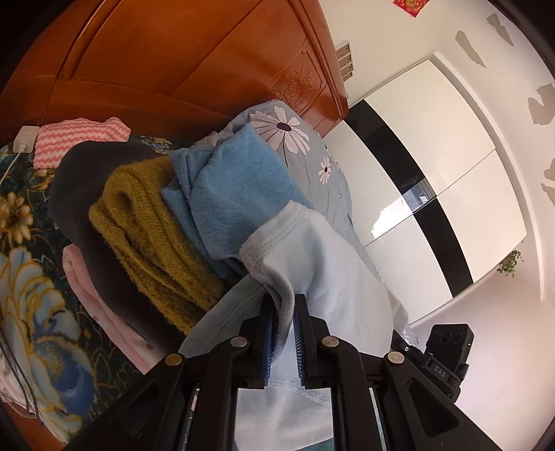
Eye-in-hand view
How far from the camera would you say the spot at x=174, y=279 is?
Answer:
126 mm
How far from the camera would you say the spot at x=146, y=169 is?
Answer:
116 mm
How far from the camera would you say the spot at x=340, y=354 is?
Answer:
69 mm
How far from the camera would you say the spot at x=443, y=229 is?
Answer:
1531 mm
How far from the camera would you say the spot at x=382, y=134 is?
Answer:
1513 mm
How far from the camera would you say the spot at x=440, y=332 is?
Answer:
255 mm
